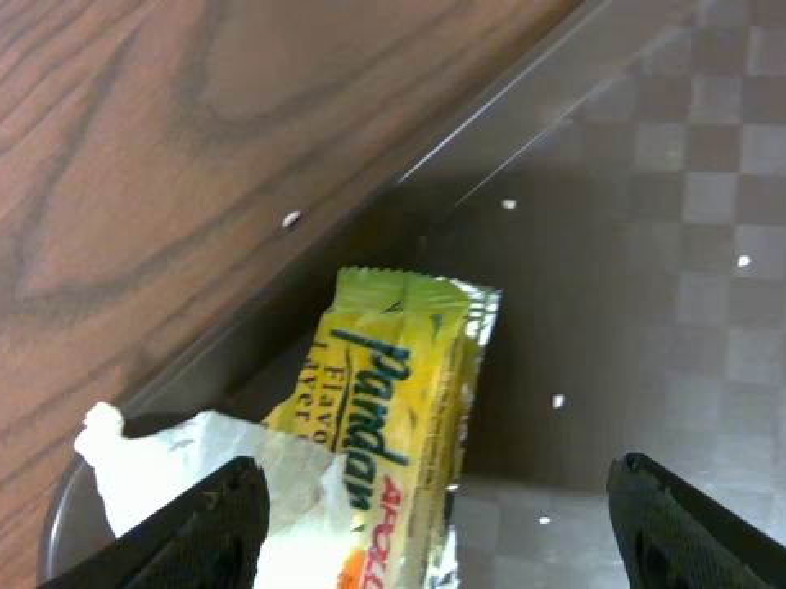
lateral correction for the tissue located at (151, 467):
left
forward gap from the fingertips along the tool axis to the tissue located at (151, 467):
3 centimeters
